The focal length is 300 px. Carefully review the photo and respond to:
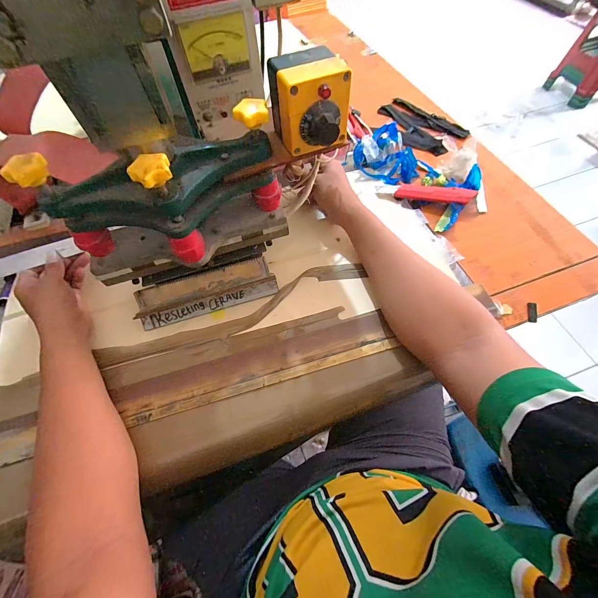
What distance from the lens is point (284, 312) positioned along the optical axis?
442 mm

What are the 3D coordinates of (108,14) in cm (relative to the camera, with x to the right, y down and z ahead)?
(-12.7, -19.0, 19.9)

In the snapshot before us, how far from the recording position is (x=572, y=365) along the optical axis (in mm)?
1237

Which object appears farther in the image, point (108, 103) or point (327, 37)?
point (327, 37)

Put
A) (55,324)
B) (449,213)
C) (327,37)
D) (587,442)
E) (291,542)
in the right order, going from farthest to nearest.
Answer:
(327,37)
(449,213)
(55,324)
(291,542)
(587,442)

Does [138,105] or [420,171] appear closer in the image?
[138,105]

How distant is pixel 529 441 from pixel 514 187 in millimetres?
487

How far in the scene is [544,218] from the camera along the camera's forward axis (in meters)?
0.51

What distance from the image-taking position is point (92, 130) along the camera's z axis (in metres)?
0.26

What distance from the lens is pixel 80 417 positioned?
343mm

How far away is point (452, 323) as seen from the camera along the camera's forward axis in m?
0.35

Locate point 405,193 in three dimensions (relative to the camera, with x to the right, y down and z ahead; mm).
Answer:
(193, -191, 536)

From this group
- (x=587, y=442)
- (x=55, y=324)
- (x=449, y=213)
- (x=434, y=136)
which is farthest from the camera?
(x=434, y=136)

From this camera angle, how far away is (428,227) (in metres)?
0.52

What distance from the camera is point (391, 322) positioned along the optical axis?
1.327ft

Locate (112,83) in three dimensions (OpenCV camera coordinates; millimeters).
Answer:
(-146, -169, 233)

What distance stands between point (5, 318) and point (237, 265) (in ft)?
1.21

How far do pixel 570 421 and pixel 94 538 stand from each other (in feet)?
1.42

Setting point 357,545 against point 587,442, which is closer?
point 587,442

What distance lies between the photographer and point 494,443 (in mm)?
276

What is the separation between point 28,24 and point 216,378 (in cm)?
36.0

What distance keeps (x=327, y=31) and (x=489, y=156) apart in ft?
2.46

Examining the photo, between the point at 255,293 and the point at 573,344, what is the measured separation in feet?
4.71
